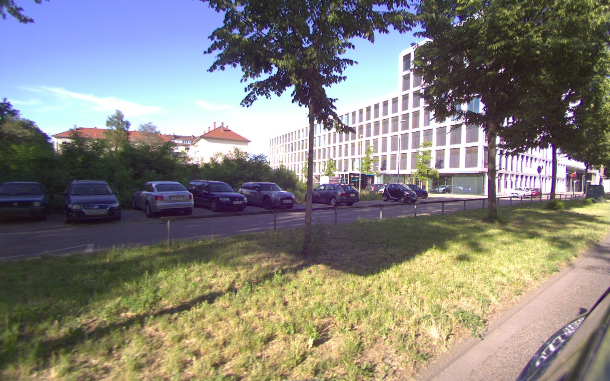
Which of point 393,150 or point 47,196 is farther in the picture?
point 393,150

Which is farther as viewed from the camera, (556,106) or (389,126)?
(389,126)

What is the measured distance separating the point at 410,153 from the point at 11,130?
96.0 m

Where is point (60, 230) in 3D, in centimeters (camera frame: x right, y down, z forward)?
(-766, 135, 1006)

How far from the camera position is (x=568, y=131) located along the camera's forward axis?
17375 mm

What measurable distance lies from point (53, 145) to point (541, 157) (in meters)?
75.6

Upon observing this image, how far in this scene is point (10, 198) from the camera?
434 inches

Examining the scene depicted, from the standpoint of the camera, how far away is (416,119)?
5552cm

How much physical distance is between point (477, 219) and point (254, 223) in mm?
8709

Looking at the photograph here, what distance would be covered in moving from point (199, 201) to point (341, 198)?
8820mm

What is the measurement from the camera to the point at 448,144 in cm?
4781

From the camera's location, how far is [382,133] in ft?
204

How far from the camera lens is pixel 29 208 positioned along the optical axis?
36.3 feet

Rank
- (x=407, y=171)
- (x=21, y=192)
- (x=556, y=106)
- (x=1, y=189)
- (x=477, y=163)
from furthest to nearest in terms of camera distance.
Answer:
(x=407, y=171)
(x=477, y=163)
(x=556, y=106)
(x=21, y=192)
(x=1, y=189)

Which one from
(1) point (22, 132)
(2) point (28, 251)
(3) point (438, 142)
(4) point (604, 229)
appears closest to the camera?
(2) point (28, 251)

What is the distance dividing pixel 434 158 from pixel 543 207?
31542 millimetres

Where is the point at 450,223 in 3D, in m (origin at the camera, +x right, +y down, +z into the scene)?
(5.10, 1.22, 10.75)

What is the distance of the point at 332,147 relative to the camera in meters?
79.3

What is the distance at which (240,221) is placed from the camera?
12645mm

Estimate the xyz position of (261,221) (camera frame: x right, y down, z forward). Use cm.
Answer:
(-157, 133, 1272)

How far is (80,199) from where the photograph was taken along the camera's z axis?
11.5 m

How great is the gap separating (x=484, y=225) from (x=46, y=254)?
1227 cm

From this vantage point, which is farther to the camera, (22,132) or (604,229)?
(22,132)
